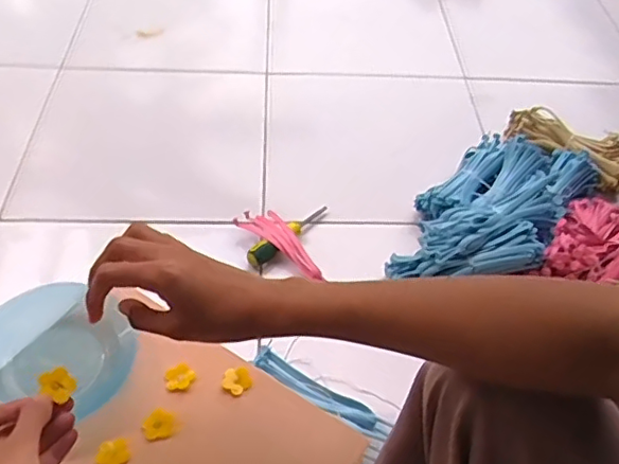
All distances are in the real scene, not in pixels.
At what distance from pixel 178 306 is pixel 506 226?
0.55 metres

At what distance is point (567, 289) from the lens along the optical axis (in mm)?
336

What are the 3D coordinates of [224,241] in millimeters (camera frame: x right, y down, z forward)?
(-126, 13, 905)

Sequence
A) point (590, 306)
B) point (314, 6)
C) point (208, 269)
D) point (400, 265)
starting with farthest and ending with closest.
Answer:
1. point (314, 6)
2. point (400, 265)
3. point (208, 269)
4. point (590, 306)

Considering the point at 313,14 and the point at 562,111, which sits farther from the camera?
the point at 313,14

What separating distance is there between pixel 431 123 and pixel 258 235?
45.0cm

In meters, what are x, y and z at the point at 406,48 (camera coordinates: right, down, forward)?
(0.210, -0.398, 1.329)

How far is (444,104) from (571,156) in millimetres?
263

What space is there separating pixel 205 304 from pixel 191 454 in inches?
5.51

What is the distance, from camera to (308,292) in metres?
0.40

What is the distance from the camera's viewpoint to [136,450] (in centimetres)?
46.2

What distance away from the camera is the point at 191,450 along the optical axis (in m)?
0.47

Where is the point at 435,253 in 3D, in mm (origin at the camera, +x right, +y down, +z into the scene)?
(168, 29, 821)

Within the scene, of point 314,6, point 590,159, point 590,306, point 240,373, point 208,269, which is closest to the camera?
point 590,306

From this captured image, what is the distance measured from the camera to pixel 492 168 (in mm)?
944

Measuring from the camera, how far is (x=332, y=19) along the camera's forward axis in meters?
1.40

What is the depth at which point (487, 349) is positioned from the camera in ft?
1.14

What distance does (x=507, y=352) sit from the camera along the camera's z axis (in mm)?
344

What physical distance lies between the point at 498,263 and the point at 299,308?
0.49 meters

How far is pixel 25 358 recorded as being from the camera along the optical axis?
19.48 inches

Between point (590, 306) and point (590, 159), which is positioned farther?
point (590, 159)

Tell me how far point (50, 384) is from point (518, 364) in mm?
297

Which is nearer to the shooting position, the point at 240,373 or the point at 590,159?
the point at 240,373
